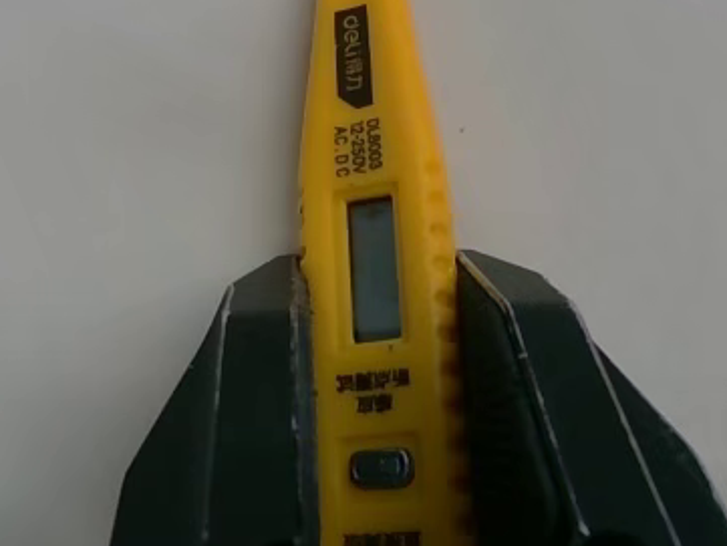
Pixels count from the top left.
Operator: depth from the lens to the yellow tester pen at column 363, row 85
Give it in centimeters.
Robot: 9.8
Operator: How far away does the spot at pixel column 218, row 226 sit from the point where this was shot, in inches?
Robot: 4.2
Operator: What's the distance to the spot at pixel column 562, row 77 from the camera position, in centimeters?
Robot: 11.0
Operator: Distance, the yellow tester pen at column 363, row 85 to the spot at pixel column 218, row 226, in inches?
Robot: 1.1
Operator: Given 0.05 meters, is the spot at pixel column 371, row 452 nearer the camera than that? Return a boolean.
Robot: false
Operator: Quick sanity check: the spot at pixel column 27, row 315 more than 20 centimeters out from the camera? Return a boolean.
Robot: false
